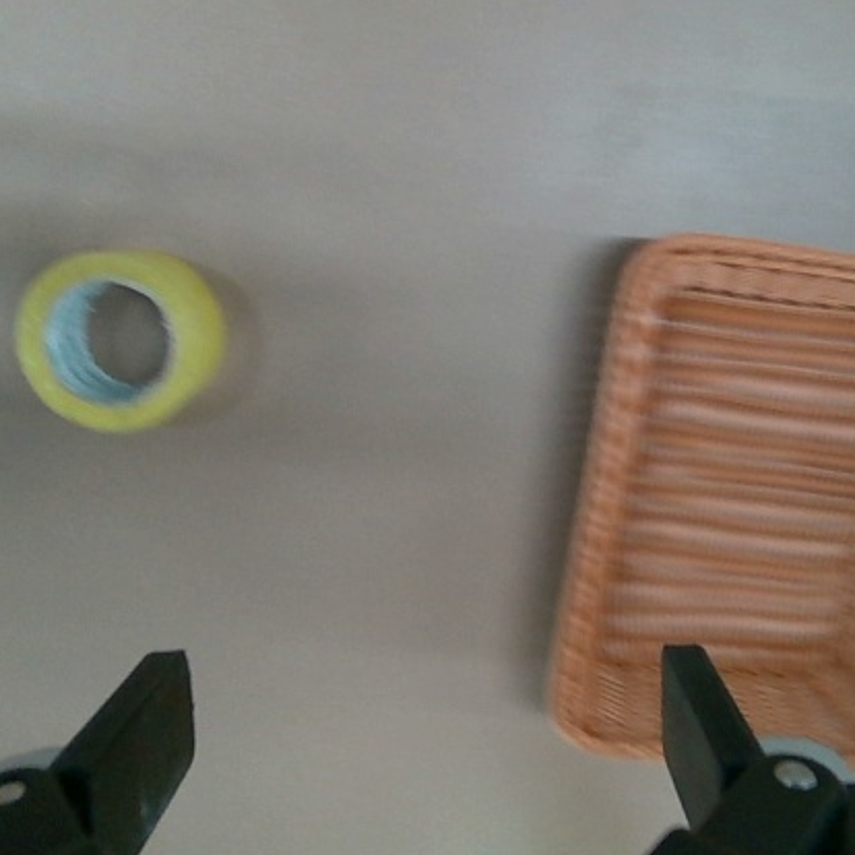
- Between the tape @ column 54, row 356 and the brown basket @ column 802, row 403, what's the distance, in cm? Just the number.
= 47.7
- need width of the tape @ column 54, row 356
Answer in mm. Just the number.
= 122
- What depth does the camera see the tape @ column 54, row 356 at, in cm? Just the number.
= 48.3
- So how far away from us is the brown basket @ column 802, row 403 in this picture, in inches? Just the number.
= 20.9
